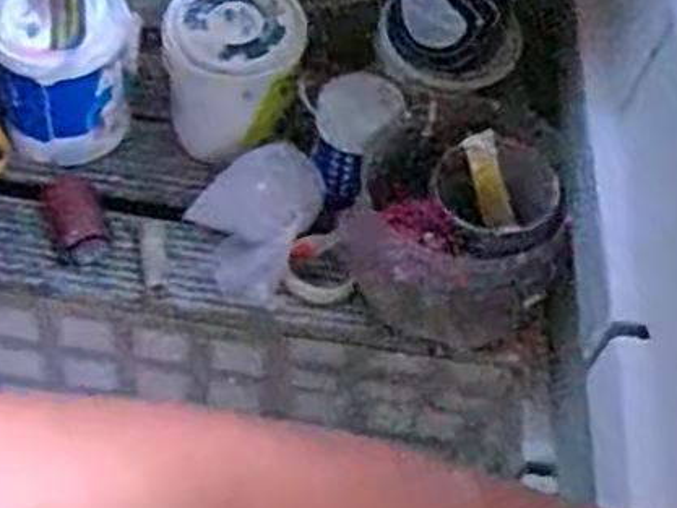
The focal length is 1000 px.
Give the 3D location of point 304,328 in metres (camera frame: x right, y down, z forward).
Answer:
(-0.042, 0.088, 1.194)

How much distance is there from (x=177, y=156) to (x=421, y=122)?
321 mm

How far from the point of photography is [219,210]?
124.2 centimetres

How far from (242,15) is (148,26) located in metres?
0.239

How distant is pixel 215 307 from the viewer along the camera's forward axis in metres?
1.200

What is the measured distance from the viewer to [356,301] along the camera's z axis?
118.4cm

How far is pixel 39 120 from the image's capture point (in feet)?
4.023

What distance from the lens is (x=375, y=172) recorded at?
1226mm

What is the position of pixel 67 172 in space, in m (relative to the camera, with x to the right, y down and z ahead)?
(-0.349, -0.105, 1.262)

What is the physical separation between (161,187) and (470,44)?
1.388 feet

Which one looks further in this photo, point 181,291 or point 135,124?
point 135,124

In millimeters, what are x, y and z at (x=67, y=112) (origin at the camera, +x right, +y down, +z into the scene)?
(-338, -177, 1220)

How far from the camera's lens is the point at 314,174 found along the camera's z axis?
1.241 metres

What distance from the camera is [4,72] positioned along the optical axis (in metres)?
1.192

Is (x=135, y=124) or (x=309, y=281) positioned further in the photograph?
(x=135, y=124)

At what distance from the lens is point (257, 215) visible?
1.234 m

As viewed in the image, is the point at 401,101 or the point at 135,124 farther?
the point at 135,124

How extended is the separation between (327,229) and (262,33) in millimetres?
253

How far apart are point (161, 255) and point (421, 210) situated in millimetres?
320

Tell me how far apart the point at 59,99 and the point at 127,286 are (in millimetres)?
245

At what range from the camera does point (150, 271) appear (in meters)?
1.212
